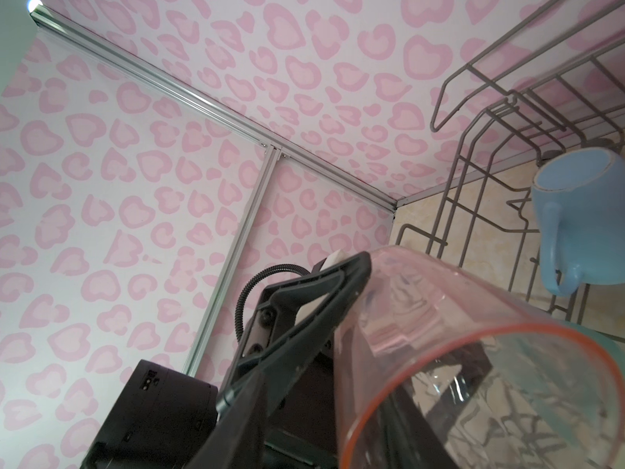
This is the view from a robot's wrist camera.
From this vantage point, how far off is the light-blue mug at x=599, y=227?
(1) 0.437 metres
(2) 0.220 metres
2
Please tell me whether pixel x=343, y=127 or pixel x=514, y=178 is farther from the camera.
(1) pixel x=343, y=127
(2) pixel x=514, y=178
1
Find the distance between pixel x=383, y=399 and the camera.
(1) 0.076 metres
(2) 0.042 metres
1
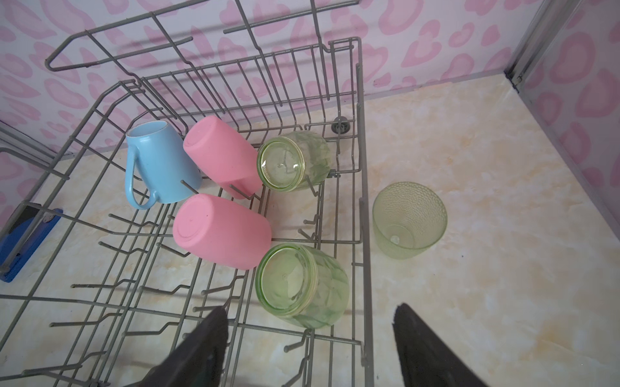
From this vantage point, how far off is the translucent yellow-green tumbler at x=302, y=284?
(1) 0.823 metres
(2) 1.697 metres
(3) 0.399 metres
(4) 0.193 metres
4
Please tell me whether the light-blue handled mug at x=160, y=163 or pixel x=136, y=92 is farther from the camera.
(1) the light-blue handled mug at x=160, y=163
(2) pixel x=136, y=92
2
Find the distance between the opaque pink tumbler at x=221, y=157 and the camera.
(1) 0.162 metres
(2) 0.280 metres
2
